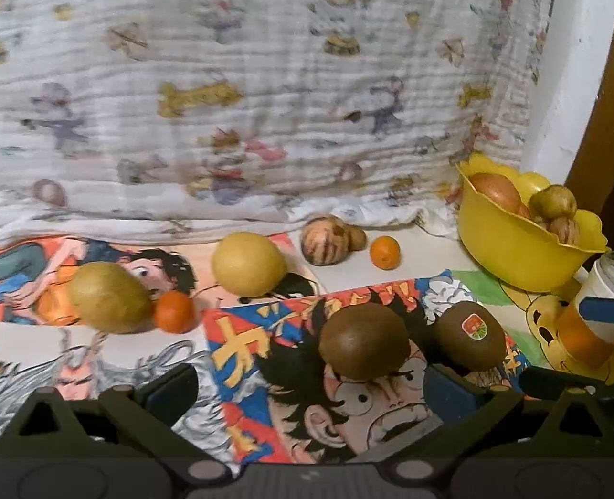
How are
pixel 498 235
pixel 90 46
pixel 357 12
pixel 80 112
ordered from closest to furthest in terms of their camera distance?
1. pixel 90 46
2. pixel 80 112
3. pixel 357 12
4. pixel 498 235

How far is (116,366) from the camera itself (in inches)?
8.83

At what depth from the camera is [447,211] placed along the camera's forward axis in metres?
0.453

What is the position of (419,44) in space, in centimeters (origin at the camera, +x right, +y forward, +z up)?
(11.2, 30.4, 21.2)

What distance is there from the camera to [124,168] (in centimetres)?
28.0

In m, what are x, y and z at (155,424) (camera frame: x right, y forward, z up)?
(-0.036, 0.071, -0.041)

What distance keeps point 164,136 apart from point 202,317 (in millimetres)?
157

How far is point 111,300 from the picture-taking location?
0.747 ft

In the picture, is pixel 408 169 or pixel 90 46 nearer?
pixel 90 46

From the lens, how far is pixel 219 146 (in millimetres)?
302

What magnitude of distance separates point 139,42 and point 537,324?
47.3cm

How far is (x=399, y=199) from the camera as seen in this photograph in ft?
1.417

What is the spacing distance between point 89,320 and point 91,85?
18.8 centimetres

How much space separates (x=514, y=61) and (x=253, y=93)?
33.3 centimetres

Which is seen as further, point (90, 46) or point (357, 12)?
point (357, 12)

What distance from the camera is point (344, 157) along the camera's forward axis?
363 mm

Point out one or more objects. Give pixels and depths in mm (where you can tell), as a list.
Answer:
- plain kiwi (364, 340): 235 mm
- glass jar (592, 338)
- striped melon (326, 239): 340 mm
- yellow lemon (248, 262): 285 mm
- patterned white cloth (236, 94): 282 mm
- stickered kiwi (469, 335): 253 mm

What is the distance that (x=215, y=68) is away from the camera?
0.858ft
